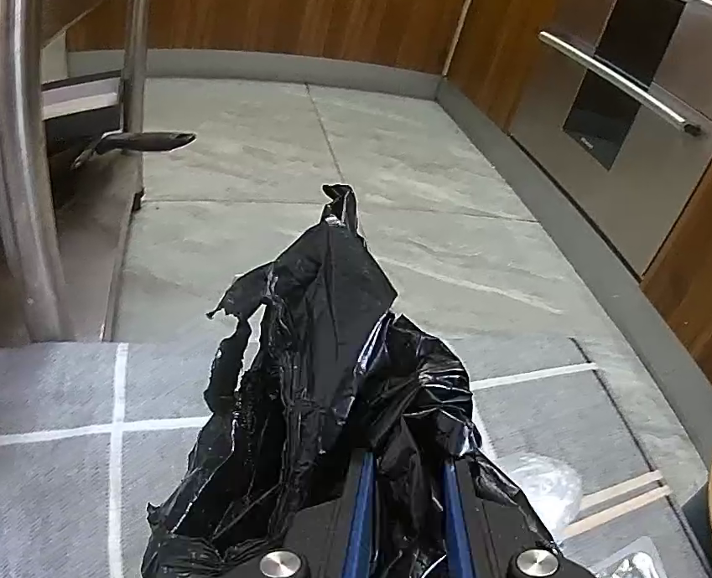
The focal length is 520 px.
Do you have the black plastic bag in sight? Reply YES or NO.
YES.
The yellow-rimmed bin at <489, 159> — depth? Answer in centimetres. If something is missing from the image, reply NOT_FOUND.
NOT_FOUND
